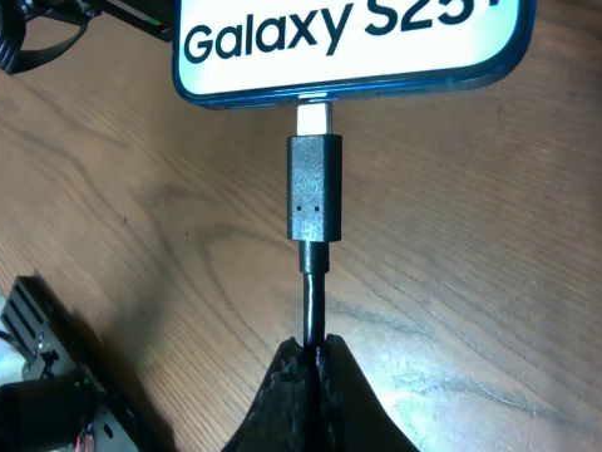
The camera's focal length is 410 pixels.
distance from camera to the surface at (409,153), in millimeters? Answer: About 274 mm from the camera.
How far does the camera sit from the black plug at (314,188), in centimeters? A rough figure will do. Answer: Maybe 9 cm.
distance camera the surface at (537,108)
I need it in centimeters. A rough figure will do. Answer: Estimated at 24 cm.
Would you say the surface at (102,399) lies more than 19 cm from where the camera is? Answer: yes
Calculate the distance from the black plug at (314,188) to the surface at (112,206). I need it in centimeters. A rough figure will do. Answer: About 41 cm, straight-line.
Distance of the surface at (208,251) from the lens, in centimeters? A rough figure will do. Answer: Approximately 35 cm.
